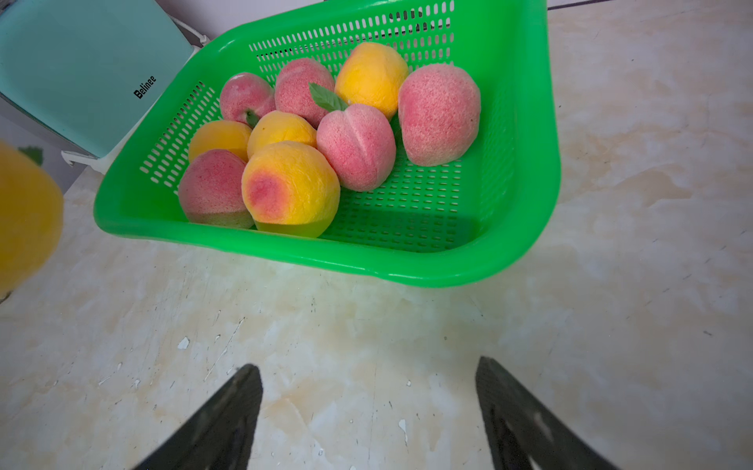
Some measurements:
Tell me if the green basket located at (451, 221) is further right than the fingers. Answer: Yes.
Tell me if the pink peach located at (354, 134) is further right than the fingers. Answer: No.
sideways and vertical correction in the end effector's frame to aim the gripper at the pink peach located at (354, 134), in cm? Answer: 1.4 centimetres to the left; 5.4 centimetres up.
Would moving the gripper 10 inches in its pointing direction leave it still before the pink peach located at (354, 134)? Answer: No.
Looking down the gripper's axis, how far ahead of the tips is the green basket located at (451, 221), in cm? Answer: 15.2 centimetres.
